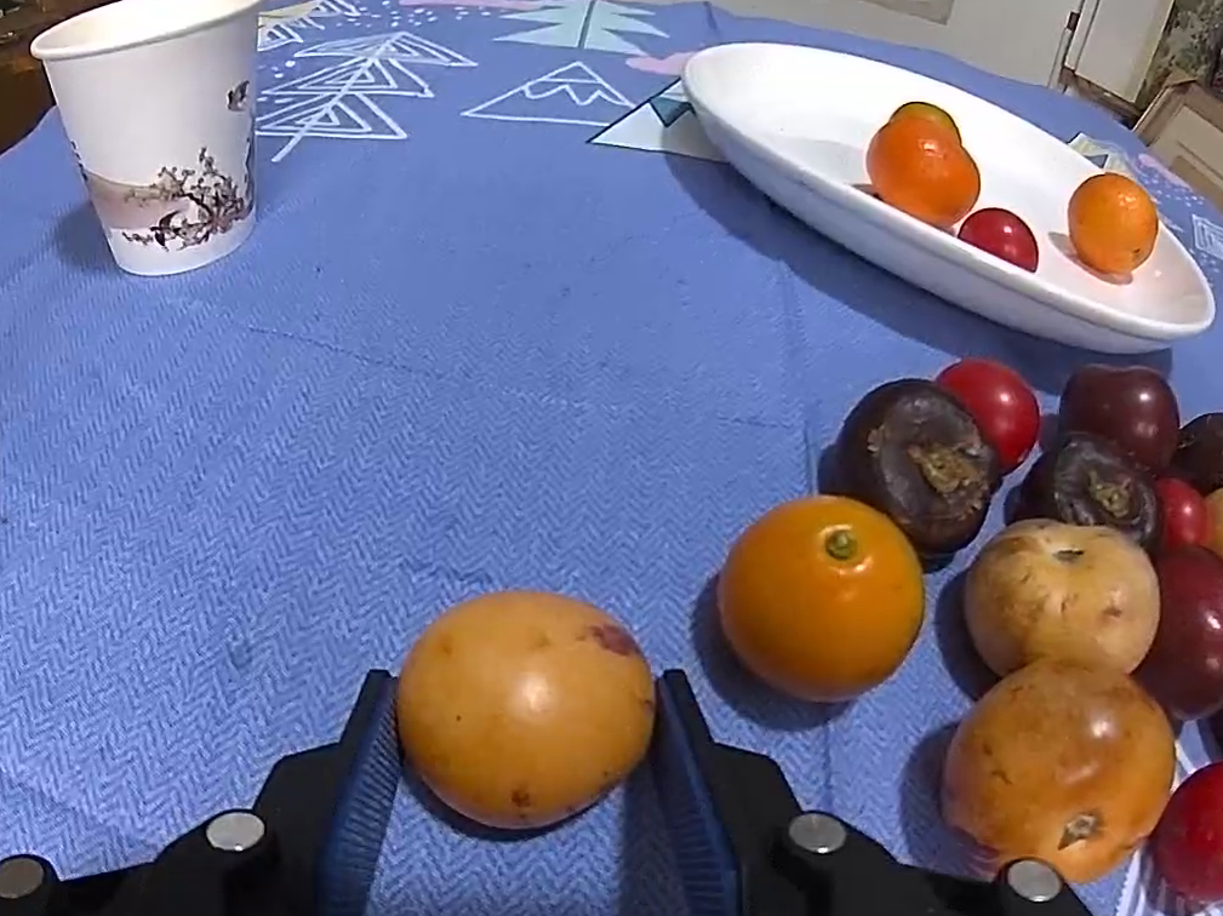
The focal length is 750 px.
**Question:** Which is the more compact object in reality, the paper cup or the yellow-orange fruit at pixel column 524, row 705?
**Answer:** The yellow-orange fruit

**Question:** In terms of the image's left and right, which way does the paper cup go to reach the yellow-orange fruit at pixel column 524, row 705?
**Answer:** Right

**Question:** The paper cup stays where it is. Does the yellow-orange fruit at pixel column 524, row 705 need to move up or down in the image to get there?
**Answer:** Up

**Question:** If a person carried the yellow-orange fruit at pixel column 524, row 705 to the paper cup, would they be moving it farther from the camera or closer to the camera?
**Answer:** Farther

